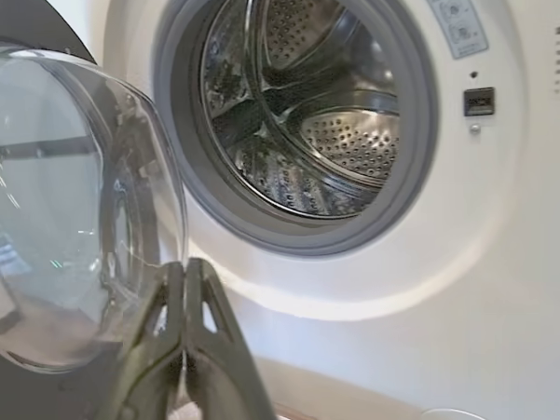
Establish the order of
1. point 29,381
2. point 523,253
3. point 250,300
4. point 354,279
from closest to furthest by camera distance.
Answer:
point 29,381 < point 523,253 < point 354,279 < point 250,300

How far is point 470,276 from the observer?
0.471m

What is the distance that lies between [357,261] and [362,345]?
0.112 meters

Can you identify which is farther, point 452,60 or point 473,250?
point 473,250

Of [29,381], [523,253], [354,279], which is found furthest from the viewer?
[354,279]

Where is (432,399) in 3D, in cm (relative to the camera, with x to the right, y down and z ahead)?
(17.2, 21.9, 57.4)

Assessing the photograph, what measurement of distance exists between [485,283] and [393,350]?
14.8 cm

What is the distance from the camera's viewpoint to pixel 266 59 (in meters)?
0.774

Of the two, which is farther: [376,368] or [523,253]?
[376,368]

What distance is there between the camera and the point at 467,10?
376 mm

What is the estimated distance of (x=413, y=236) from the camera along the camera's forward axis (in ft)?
1.636

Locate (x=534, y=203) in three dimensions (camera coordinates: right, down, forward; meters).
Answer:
(0.199, -0.005, 0.411)

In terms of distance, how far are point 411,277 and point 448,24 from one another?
254 mm

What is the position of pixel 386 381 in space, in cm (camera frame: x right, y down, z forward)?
(12.5, 20.8, 59.5)

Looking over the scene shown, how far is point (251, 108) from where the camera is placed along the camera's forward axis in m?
0.790

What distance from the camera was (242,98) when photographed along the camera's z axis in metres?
0.781

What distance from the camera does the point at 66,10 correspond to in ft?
1.764

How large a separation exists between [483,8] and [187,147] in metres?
0.361

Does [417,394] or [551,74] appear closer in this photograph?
[551,74]

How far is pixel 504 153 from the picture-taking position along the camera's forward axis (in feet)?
1.364

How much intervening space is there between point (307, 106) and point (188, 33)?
311 millimetres

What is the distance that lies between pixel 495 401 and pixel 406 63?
14.37 inches

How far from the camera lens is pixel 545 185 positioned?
40.0 centimetres
